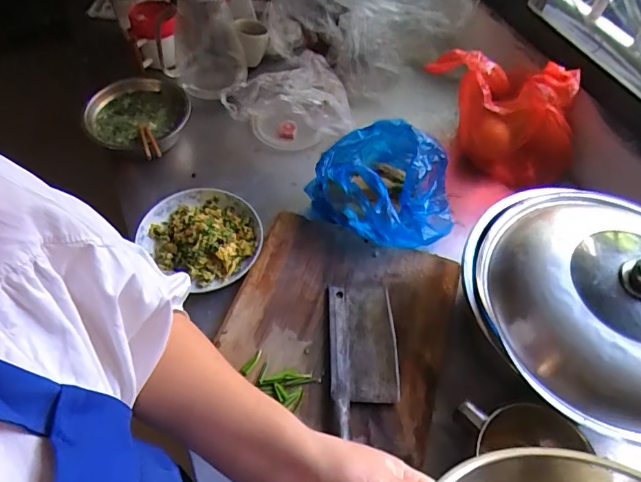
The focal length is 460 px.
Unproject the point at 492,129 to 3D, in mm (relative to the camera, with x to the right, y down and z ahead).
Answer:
(313, -204, 834)

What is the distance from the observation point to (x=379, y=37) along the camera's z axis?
3.308 feet

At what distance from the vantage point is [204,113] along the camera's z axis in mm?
948

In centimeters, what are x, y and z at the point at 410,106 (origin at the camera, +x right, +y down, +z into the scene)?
(19.9, -29.5, 100.4)

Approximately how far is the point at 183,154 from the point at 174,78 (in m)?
0.147

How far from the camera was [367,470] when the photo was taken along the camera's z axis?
12.36 inches

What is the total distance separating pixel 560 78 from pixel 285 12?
0.642m

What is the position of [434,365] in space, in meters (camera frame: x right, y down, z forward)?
(0.160, 0.175, 0.642)

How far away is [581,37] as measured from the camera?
0.912 m

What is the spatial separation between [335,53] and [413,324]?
25.54 inches

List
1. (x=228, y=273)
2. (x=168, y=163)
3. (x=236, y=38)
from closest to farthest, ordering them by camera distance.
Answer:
(x=228, y=273), (x=168, y=163), (x=236, y=38)

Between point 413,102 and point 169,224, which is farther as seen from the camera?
point 413,102

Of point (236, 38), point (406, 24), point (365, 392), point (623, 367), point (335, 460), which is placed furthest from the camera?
point (406, 24)

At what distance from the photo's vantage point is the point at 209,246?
0.708 m

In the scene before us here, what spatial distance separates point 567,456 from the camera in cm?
35.7

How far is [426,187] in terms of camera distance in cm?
70.3

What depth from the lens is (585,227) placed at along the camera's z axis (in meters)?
0.603

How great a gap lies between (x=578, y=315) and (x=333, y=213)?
38.2cm

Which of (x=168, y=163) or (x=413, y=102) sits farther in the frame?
(x=413, y=102)

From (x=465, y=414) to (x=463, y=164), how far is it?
521 millimetres

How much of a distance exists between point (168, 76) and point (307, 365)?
625 mm

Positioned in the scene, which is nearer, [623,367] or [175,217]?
[623,367]

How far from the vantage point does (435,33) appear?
1075 millimetres
